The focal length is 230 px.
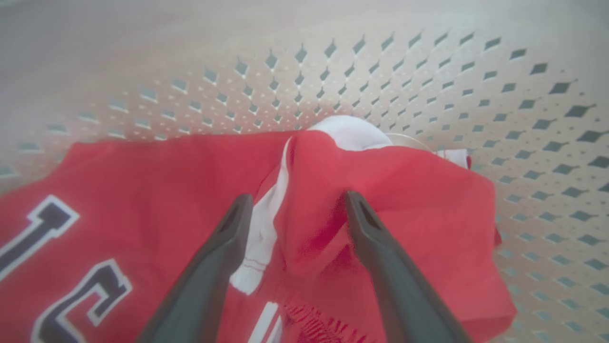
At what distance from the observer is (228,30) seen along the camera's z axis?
10.1 cm

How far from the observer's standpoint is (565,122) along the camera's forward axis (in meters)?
0.094

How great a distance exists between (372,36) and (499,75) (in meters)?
0.065

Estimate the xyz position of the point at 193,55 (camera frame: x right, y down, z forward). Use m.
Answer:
(-0.054, -0.060, 0.108)

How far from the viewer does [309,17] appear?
0.347 feet

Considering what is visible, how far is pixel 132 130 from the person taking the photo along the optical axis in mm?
141

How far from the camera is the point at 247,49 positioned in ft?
0.377

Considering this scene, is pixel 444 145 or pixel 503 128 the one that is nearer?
pixel 503 128

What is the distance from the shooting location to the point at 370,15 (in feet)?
0.358

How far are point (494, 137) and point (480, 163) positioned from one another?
19 millimetres

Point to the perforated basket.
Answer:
[362,71]

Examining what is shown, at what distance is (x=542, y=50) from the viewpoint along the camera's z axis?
91 mm

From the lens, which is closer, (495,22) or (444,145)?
(495,22)

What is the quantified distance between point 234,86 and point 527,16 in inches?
5.51

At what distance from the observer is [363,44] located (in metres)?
0.119

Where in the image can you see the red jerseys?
[409, 205]

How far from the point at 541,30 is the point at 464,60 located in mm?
33

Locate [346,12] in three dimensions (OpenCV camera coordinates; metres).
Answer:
(0.018, -0.079, 0.107)
